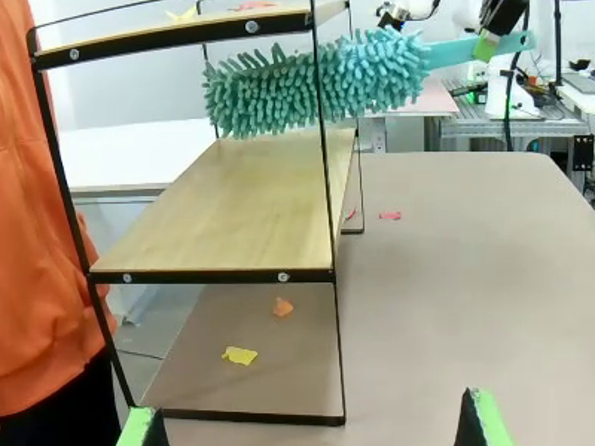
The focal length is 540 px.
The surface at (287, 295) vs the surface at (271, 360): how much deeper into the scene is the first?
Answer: 11.6 centimeters
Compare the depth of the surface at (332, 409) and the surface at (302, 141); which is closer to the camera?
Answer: the surface at (332, 409)
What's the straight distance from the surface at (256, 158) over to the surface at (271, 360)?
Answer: 24.7 centimeters
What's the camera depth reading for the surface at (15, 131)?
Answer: 58.1 centimeters
